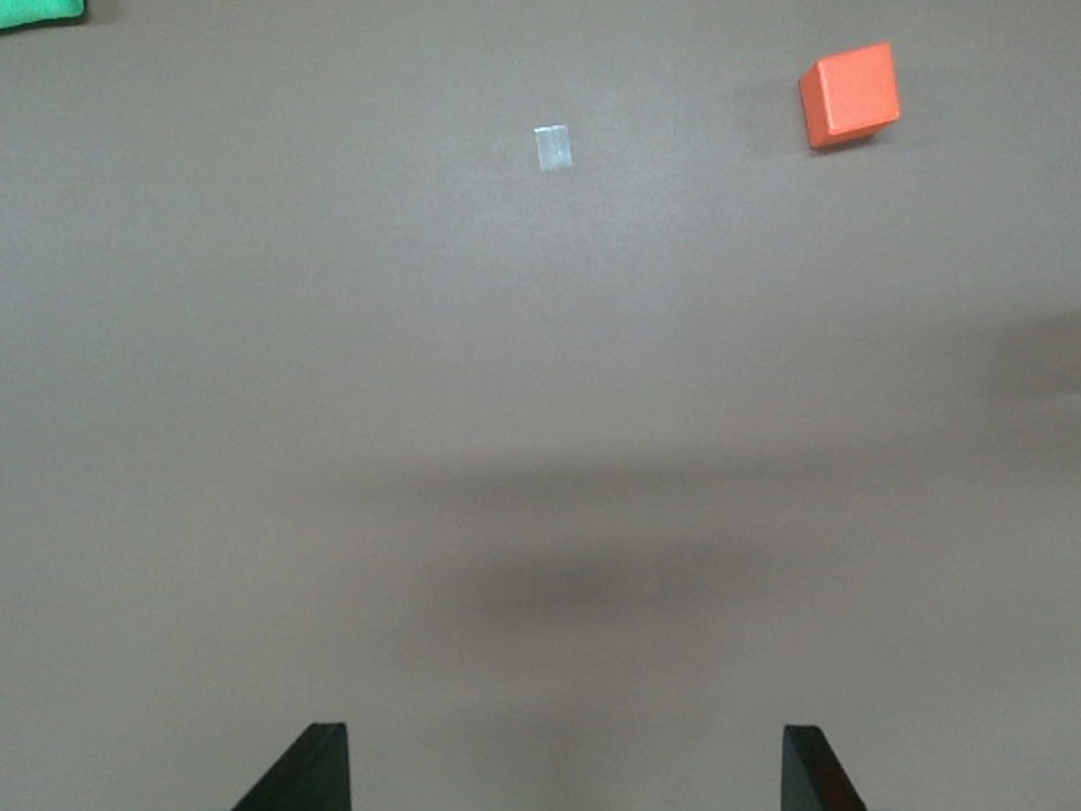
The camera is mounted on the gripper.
Can you tell how far the orange-red cube @ (850, 90) is from the camera in inches? Round it. Reply in plain English.
Answer:
19 inches from the camera.
Confirm or deny: the orange-red cube @ (850, 90) is wider than 5.2 inches. (Y/N)
Answer:
N
